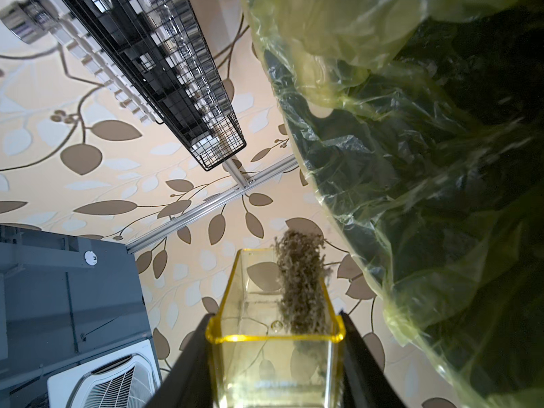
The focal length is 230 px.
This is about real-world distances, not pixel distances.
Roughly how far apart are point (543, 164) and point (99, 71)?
0.358m

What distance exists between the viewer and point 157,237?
967 millimetres

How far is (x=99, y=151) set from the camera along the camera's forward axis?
51.3 cm

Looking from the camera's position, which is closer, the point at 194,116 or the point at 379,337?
the point at 194,116

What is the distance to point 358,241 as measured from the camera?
16.6 cm

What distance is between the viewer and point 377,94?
0.545 feet

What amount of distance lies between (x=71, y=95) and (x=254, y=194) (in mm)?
614

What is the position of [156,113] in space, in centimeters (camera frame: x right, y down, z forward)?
(-14.4, -10.7, 28.8)

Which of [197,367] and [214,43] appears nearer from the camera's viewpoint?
[197,367]

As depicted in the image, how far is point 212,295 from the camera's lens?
2.886 feet

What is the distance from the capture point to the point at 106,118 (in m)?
0.454

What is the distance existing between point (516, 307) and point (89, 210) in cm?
86.3

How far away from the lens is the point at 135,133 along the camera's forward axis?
51.3 centimetres

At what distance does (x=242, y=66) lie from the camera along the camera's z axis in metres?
0.473

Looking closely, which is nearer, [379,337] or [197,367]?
[197,367]

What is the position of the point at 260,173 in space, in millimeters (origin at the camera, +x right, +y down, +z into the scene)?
(-42, -114, 906)

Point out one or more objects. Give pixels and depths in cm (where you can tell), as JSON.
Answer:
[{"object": "yellow-green bag", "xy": [438, 176], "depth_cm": 14.4}, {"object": "clear yellow pencil sharpener tray", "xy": [275, 353]}]

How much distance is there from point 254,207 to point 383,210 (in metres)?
0.773
